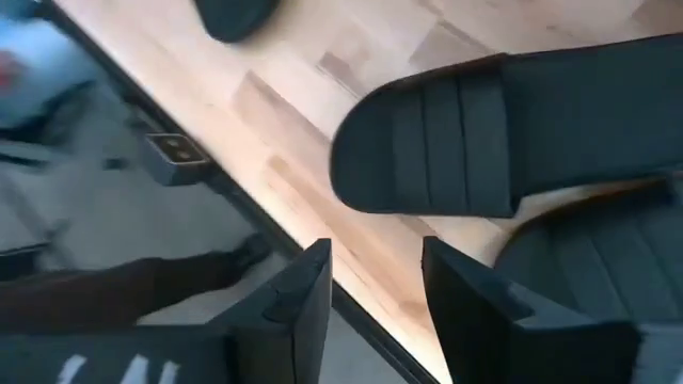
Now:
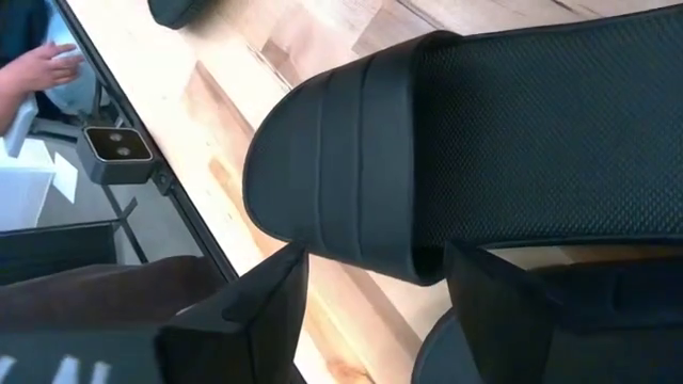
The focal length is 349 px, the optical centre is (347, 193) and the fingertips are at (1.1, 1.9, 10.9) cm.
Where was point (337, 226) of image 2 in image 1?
[446, 190]
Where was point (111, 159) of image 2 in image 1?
[178, 162]
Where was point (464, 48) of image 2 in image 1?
[526, 64]
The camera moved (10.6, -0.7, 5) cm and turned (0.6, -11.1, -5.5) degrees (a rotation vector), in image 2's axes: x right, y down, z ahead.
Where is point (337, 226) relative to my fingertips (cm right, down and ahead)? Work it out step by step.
In image 1: (446, 190)
Lens distortion: small
Corrected for the turn = (446, 190) rotated by (-0.6, 11.1, 5.5) degrees = (524, 207)
Parallax in x = 524 - 337 = 187 px
Pixels from centre = 524 - 347 = 177 px
Depth = (focal length × move right - pixels from centre × move ahead) / parallax = (349 × 10.6 - 177 × 5) / 187 = (3699.4 - 885) / 187 = 2814.4 / 187 = 15.1 cm
Right of the camera = (x - centre x) × depth / focal length = (337 - 347) × 15.1 / 349 = -0.4 cm
Down from the camera = (y - centre y) × depth / focal length = (226 - 193) × 15.1 / 349 = 1.4 cm
From the fingertips = (right, down, depth) - fingertips = (-0.4, 1.4, 15.1) - (1.1, 1.9, 10.9) = (-1.5, -0.5, 4.2) cm
Would the fingertips close on that exact spot? no
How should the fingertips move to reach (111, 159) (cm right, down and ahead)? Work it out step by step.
In image 1: (178, 162)
Lens distortion: small
Corrected for the turn = (178, 162) rotated by (-0.6, 11.1, 5.5) degrees = (258, 156)
Parallax in x = 258 - 111 = 147 px
Pixels from centre = 258 - 347 = -89 px
Depth = (focal length × move right - pixels from centre × move ahead) / parallax = (349 × 10.6 - (-89) × 5) / 147 = (3699.4 - (-445)) / 147 = 4144.4 / 147 = 28.2 cm
Right of the camera ≈ -19.4 cm
Down from the camera ≈ -2.8 cm
From the fingertips = (right, down, depth) - fingertips = (-19.4, -2.8, 28.2) - (1.1, 1.9, 10.9) = (-20.5, -4.7, 17.3) cm
Would the fingertips close on that exact spot? no
